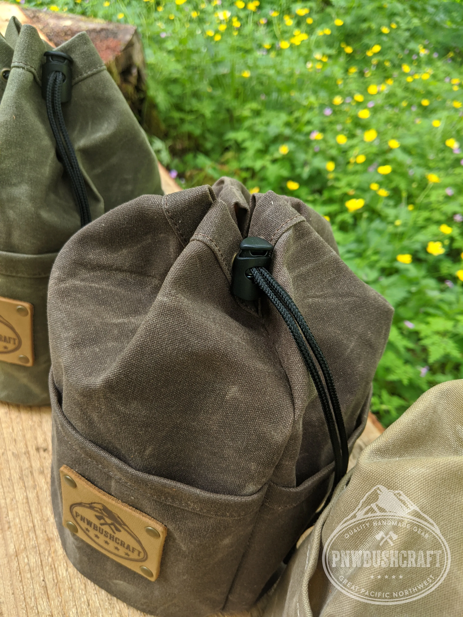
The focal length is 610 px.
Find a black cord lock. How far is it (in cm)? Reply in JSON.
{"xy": [247, 261], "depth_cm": 27.1}
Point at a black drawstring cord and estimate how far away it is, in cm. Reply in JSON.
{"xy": [318, 358], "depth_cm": 26.3}
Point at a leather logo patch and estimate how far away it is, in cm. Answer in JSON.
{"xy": [112, 526], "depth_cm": 28.5}
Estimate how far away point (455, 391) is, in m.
0.250
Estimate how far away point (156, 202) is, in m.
0.286
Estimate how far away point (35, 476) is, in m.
0.375
